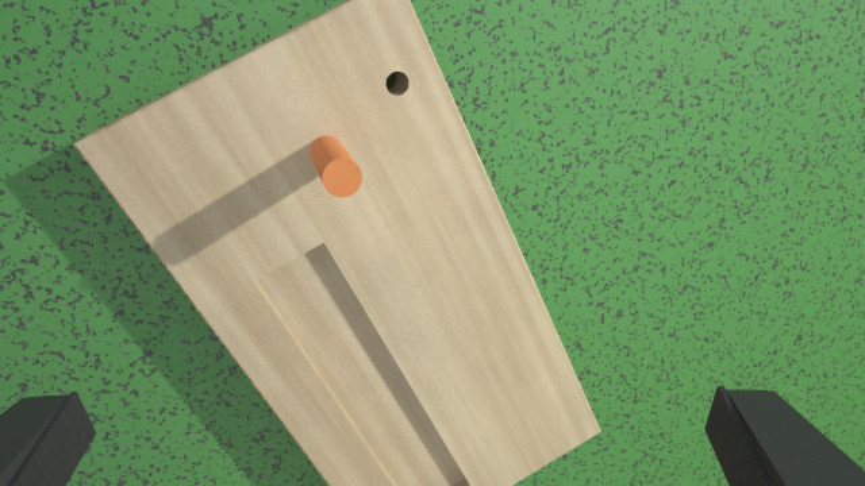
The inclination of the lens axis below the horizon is 65 degrees.
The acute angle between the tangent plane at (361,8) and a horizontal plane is 0 degrees.
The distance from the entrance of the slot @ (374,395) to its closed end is 0.004 metres.
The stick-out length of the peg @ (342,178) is 0.025 metres.
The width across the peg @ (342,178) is 0.007 metres.
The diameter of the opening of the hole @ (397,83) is 0.005 metres.
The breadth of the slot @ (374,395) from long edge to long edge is 0.018 metres.
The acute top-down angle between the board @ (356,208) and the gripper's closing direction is 66 degrees.
